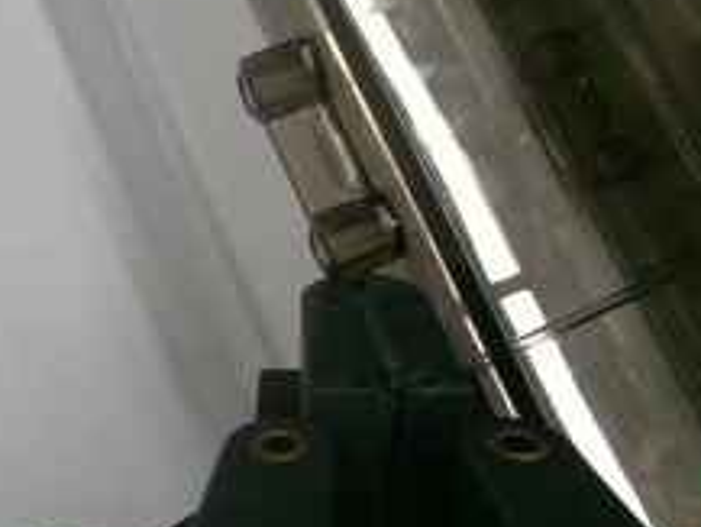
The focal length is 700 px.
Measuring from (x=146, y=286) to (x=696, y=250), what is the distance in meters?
0.11

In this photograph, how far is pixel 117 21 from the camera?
0.15 metres

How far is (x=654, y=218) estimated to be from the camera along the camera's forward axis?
0.481ft

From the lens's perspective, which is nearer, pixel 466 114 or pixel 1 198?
pixel 1 198

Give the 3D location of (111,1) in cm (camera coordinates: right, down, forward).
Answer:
(-5.2, -5.7, 15.1)

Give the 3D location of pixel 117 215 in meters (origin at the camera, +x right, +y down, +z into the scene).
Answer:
(-0.047, -0.010, 0.138)

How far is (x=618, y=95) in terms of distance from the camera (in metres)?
0.15

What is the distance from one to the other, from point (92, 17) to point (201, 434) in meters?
0.09

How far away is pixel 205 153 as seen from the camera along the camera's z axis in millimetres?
146

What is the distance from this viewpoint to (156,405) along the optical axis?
0.13 m

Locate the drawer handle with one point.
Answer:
(327, 189)

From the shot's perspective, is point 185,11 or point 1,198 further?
point 185,11

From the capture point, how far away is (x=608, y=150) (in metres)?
0.15

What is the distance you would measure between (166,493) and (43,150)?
2.83 inches

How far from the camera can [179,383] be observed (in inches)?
5.21

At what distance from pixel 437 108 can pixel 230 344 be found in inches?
2.76

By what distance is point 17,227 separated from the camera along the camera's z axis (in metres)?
0.13
